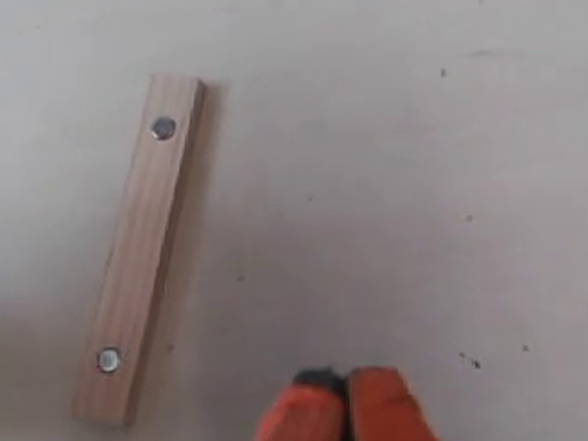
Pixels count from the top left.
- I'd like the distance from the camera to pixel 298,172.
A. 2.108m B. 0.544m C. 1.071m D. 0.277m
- D
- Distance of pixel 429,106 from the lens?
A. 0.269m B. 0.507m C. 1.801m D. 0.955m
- A
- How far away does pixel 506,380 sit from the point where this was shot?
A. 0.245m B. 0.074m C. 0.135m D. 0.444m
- A
